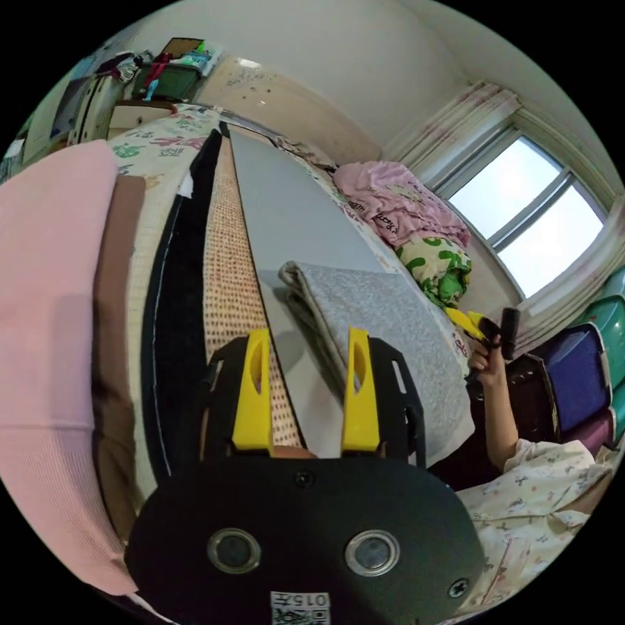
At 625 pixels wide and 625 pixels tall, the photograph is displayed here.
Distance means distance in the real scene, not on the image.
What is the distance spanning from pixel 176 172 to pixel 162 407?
1.828 ft

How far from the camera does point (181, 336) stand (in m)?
0.203

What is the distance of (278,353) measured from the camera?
26.0 cm

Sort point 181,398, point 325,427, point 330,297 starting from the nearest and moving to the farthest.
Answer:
point 181,398, point 325,427, point 330,297

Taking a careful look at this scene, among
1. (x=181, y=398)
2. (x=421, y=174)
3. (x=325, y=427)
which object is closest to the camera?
(x=181, y=398)

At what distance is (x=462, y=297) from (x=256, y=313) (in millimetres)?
2390

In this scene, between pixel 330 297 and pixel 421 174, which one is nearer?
pixel 330 297

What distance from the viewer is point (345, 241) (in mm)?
709

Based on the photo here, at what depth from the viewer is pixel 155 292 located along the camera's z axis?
8.12 inches

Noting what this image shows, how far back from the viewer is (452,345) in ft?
3.674

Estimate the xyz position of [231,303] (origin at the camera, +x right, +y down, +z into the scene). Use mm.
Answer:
(-122, -15, 278)

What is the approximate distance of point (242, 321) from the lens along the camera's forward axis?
0.895 ft

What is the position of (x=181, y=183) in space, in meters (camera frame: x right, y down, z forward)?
(-0.312, -0.316, 0.348)

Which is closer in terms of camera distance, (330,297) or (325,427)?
(325,427)

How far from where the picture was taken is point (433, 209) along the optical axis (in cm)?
144.9

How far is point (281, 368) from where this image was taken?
0.836 feet

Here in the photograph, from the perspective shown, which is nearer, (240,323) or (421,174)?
(240,323)

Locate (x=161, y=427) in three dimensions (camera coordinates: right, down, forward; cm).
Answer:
(-14.6, 10.9, 13.3)

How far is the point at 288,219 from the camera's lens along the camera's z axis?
0.529m

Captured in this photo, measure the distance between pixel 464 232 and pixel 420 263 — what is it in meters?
0.788

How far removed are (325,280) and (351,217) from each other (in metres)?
0.998

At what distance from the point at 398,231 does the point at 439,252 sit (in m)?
0.360

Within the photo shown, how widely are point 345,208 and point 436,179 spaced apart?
87.83 inches
